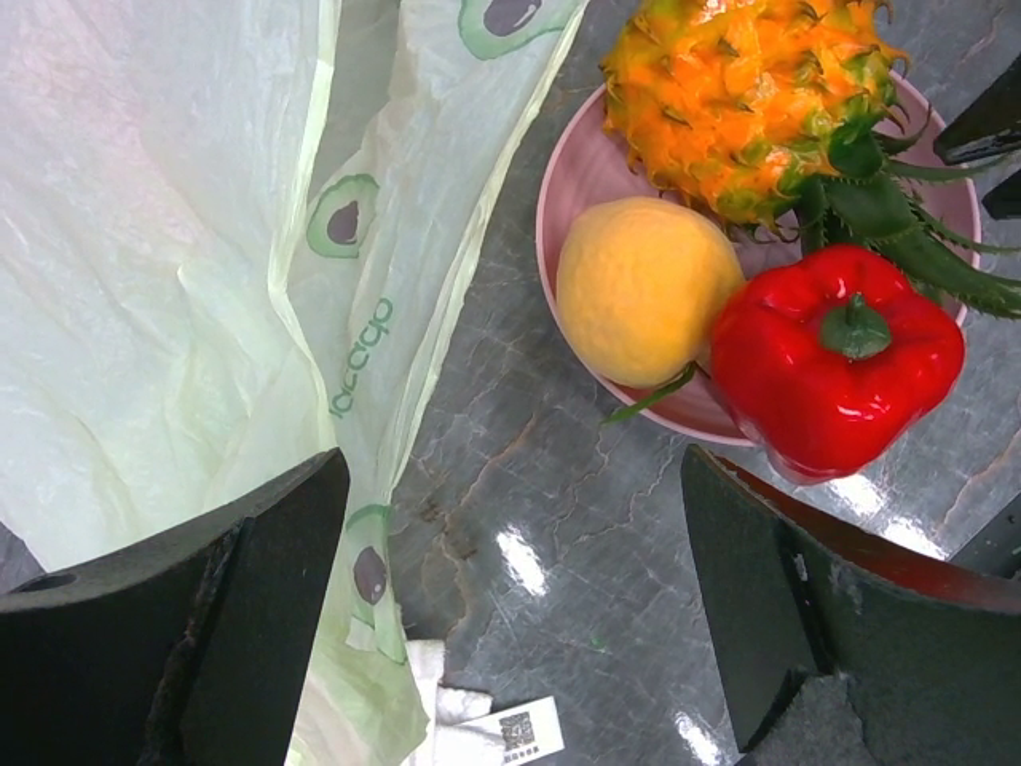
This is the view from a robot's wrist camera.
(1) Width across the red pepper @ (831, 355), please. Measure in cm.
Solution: Maybe 7.3 centimetres.
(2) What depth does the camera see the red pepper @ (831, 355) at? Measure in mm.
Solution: It's about 197 millimetres away.
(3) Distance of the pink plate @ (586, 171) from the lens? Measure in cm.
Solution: 31.7 centimetres from the camera.
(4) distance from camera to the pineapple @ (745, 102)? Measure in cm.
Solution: I'd say 22.2 centimetres.
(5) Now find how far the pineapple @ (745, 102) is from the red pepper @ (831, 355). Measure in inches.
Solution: The distance is about 3.8 inches.
